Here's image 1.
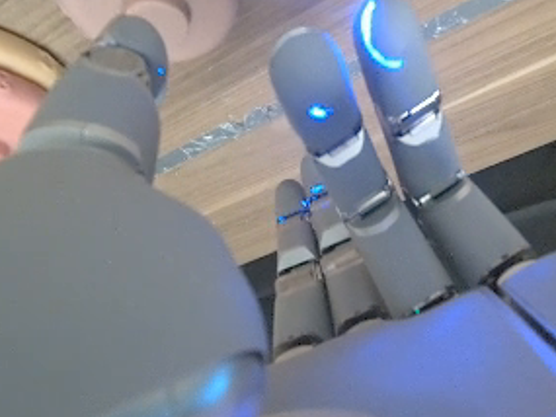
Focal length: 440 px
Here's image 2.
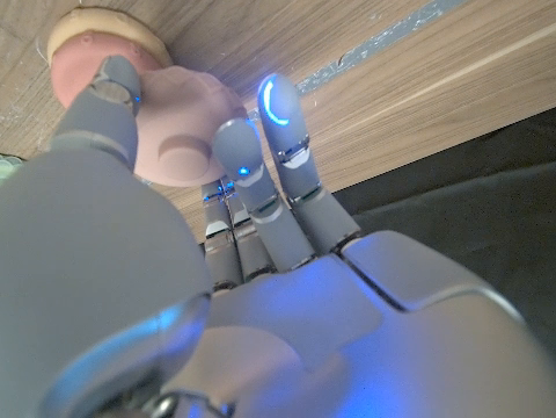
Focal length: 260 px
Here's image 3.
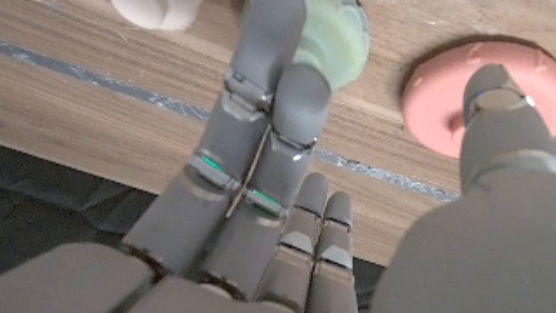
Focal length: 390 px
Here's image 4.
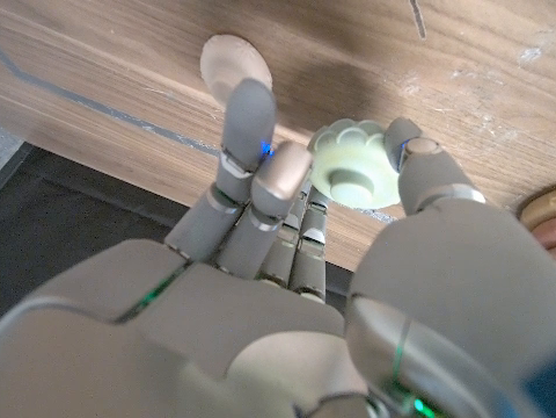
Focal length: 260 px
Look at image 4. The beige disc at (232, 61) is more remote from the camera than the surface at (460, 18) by 0.05 m.
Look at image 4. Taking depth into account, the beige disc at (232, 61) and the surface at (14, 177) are 0.61 m apart.
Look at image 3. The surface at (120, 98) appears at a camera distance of 0.33 m.
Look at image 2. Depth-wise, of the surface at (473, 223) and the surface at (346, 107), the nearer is the surface at (346, 107).
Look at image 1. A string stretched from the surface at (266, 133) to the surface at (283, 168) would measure 0.05 m.
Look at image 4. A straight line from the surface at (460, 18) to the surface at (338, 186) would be 0.09 m long.
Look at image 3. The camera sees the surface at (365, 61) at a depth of 0.21 m.
